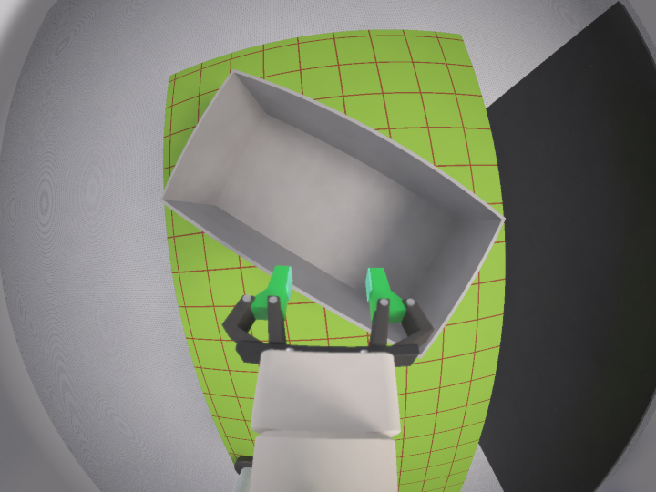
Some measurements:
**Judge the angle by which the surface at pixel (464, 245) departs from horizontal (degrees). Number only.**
90

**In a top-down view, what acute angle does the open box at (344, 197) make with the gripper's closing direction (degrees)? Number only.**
29

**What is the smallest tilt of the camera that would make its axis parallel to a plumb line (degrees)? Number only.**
7

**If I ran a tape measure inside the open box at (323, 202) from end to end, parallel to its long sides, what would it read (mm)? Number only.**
313

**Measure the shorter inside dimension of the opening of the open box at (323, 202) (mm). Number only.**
156

